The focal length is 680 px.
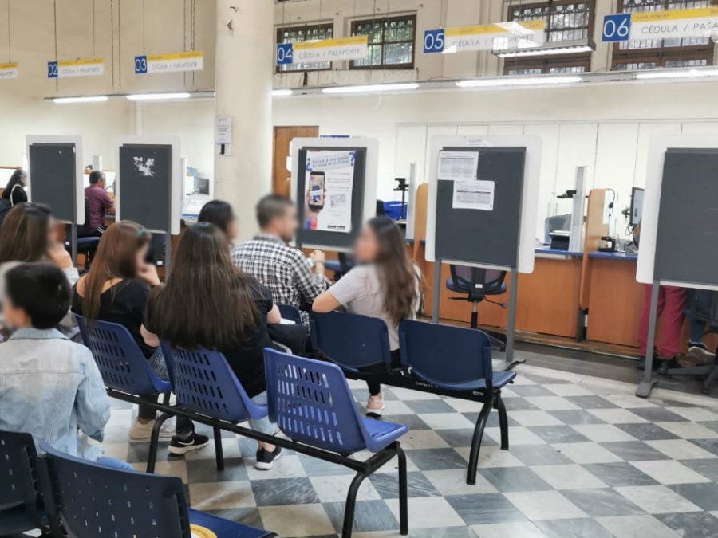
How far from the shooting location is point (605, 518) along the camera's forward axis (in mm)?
3047

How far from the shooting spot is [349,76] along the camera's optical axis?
38.6 ft

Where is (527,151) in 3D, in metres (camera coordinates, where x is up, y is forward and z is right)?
(0.76, 4.41, 1.07)

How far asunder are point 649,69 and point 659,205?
3419mm

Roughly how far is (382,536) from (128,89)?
510 inches

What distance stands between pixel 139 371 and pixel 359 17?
971 centimetres

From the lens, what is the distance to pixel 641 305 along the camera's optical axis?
6.15 metres

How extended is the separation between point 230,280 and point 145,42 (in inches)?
426

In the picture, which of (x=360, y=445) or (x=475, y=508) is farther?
(x=475, y=508)

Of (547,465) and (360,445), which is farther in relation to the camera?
(547,465)

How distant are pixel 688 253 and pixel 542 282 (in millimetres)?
1881

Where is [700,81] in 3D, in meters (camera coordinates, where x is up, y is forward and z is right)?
(2.44, 9.13, 4.43)

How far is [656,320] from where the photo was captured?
577 centimetres

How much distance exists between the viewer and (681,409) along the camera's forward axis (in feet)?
15.5

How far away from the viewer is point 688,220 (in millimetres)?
4788

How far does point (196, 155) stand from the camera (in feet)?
41.6

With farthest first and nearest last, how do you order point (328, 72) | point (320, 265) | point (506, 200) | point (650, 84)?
point (328, 72) > point (650, 84) > point (506, 200) > point (320, 265)

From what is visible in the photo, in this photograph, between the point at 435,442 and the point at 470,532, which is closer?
the point at 470,532

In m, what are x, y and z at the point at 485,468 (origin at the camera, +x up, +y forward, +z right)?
(-1.02, 3.52, 0.64)

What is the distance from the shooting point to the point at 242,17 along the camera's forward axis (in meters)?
0.99

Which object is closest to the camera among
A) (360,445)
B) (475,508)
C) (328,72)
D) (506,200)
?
(360,445)

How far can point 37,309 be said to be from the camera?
1.91 feet

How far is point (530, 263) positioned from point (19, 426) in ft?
11.5
